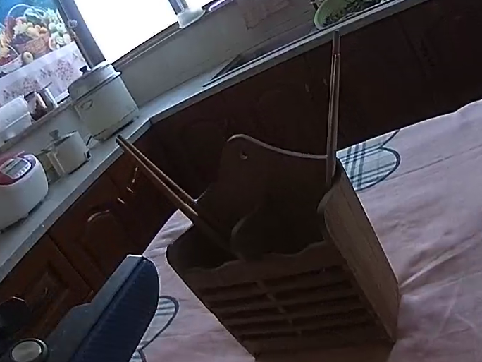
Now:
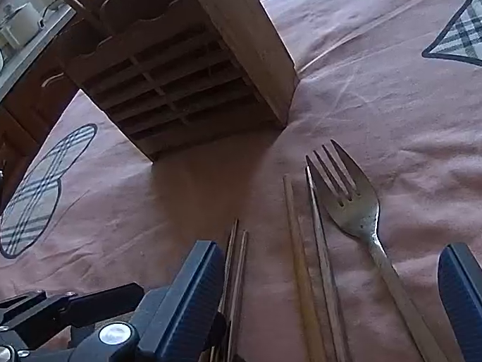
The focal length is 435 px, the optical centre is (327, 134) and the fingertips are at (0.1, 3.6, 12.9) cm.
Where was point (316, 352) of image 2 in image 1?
out of view
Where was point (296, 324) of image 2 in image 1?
out of view
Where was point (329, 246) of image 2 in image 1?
out of view
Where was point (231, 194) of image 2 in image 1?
out of view
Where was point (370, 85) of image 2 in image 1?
[472, 309]
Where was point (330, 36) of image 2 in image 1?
[427, 253]
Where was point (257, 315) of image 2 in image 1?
out of view
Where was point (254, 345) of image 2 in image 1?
out of view
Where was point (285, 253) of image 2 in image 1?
out of view
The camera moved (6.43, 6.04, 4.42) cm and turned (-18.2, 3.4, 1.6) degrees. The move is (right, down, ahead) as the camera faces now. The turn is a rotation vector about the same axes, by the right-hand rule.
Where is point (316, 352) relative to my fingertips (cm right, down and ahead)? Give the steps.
Same point in image 1: out of view, so can't triangulate
Depth by eye ≈ 16.6 cm
Right of the camera ≈ -0.5 cm
Down from the camera ≈ 9.1 cm
From the fingertips = (right, down, depth) - fingertips = (-0.5, 9.1, 16.6) - (0.1, 3.6, 12.9) = (-0.6, 5.5, 3.7) cm
Between the fingers? no
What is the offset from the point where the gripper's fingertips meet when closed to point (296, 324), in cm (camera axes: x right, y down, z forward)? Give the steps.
Same point in image 1: out of view, so can't triangulate
Depth by eye ≈ 18.2 cm
Right of the camera ≈ -1.4 cm
Down from the camera ≈ 8.5 cm
From the fingertips = (right, down, depth) - fingertips = (-1.4, 8.5, 18.2) - (0.1, 3.6, 12.9) = (-1.5, 4.9, 5.3) cm
Between the fingers? no
